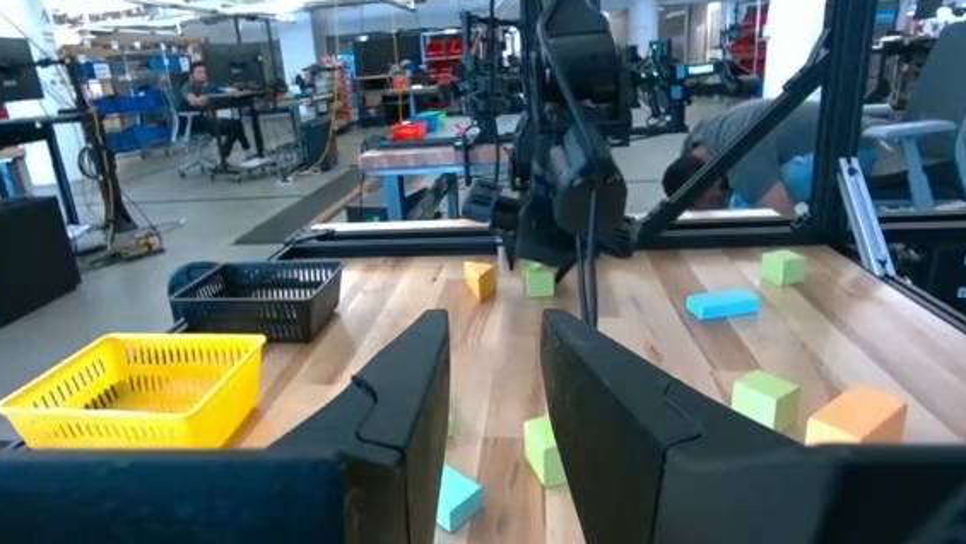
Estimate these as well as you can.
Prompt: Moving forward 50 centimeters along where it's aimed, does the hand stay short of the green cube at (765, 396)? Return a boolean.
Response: False

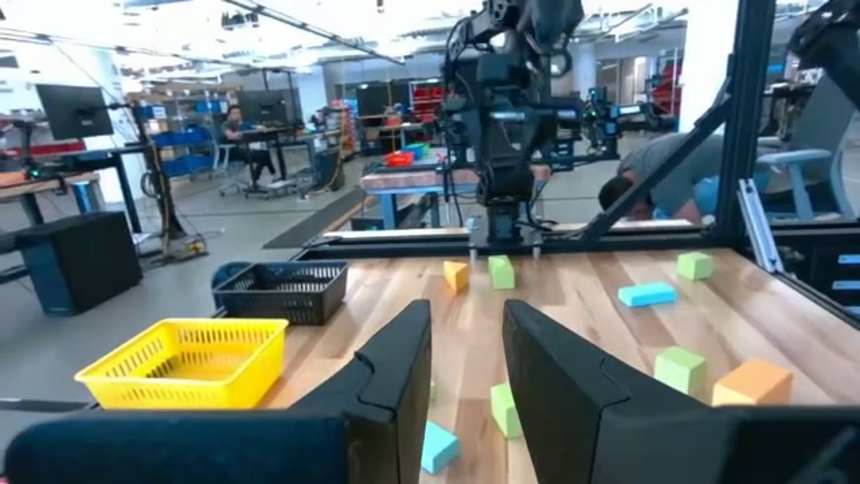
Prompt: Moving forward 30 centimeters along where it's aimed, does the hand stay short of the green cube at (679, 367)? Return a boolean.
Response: False

